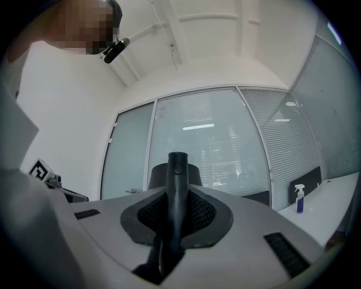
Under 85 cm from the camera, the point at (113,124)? No.
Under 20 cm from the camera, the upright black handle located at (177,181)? Yes.
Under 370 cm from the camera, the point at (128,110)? Yes.
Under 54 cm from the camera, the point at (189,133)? No.
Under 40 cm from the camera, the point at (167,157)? No.
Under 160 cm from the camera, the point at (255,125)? Yes.
